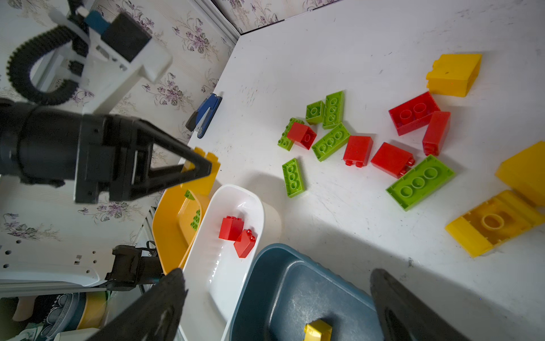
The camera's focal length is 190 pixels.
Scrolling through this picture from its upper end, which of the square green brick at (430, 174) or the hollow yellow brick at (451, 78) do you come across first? The hollow yellow brick.
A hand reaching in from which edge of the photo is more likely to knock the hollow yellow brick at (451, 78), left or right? Right.
